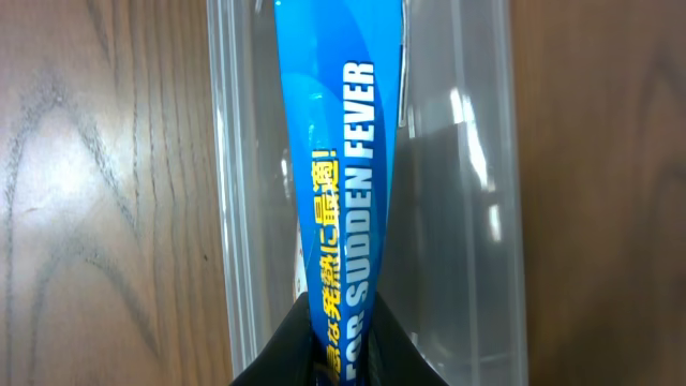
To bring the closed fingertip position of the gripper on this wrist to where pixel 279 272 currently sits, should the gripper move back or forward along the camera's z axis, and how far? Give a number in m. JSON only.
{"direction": "forward", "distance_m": 0.149}

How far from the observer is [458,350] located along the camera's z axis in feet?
0.875

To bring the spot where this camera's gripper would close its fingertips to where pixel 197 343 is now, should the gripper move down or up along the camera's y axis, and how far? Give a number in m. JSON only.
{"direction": "down", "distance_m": 0.069}

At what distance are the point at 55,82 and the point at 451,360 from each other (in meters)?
0.337

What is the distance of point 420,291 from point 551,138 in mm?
162

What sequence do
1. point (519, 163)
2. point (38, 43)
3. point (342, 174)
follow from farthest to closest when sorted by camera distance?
1. point (519, 163)
2. point (38, 43)
3. point (342, 174)

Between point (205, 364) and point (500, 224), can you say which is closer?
point (205, 364)

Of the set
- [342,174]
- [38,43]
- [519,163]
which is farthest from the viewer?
[519,163]

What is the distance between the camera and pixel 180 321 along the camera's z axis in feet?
0.764

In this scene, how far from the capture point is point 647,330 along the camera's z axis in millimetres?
296

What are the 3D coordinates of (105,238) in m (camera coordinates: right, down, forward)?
(-0.153, 0.031, 0.225)

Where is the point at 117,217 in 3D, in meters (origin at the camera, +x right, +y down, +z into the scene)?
(-0.145, 0.017, 0.226)

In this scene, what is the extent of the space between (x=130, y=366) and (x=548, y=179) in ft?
1.100

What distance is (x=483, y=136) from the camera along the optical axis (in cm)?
26.9

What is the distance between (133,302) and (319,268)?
218 mm

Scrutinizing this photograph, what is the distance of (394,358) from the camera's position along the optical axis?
0.062m

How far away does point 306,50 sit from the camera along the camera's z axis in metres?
0.060

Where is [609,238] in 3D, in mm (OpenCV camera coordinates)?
(226, 40, 289)

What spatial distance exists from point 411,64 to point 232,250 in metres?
0.186

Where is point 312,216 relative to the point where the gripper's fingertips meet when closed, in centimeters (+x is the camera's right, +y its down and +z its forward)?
(-0.5, -3.0, -3.1)

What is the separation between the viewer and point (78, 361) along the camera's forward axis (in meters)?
0.222

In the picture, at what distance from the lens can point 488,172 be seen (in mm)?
270

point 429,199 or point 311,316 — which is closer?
point 311,316

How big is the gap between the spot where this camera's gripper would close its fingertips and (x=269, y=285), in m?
0.158

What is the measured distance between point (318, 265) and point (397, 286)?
0.679 ft

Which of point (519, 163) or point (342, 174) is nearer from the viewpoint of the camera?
point (342, 174)

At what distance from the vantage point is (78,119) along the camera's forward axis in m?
0.222
